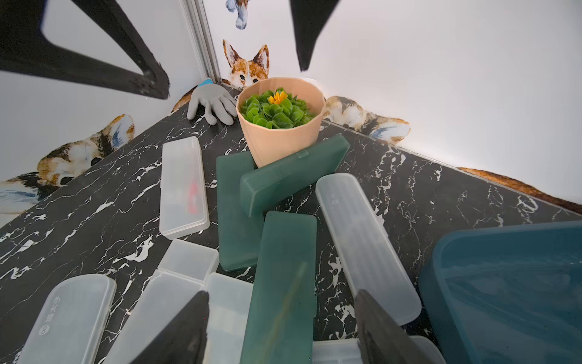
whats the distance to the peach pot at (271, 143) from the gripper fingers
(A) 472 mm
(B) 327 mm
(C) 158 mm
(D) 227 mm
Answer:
D
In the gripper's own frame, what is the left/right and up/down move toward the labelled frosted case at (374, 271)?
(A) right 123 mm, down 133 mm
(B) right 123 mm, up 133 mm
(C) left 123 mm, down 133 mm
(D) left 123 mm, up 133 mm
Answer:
A
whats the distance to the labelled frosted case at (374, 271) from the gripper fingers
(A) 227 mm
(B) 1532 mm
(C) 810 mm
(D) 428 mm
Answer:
A
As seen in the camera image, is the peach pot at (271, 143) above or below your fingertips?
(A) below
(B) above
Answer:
B
